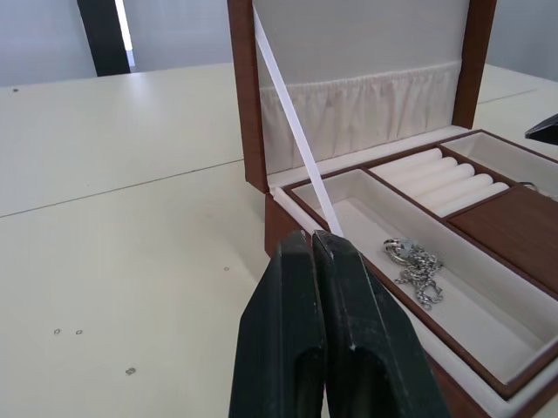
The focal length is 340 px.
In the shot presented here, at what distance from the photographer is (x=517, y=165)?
0.949 ft

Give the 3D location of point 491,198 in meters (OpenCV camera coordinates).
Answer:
(0.137, -0.005, 0.223)

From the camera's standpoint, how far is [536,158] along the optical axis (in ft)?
0.910

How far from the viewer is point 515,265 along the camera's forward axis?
17.3cm

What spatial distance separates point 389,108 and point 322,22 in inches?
3.67

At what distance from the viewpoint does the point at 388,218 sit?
230mm

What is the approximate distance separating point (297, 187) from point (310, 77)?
0.079 metres

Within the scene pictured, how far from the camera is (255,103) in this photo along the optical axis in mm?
202

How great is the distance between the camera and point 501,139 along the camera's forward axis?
0.298 m

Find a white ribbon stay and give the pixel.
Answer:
[296, 131]

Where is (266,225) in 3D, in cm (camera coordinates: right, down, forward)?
(-1.0, 1.3, 24.1)

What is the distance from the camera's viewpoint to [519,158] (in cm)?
28.7

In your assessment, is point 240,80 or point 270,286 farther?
point 240,80

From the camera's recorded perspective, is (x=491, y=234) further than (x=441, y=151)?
No

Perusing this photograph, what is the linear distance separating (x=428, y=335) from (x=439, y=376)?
0.015 meters

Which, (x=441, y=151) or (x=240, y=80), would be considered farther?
(x=441, y=151)

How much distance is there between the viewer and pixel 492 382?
122 millimetres
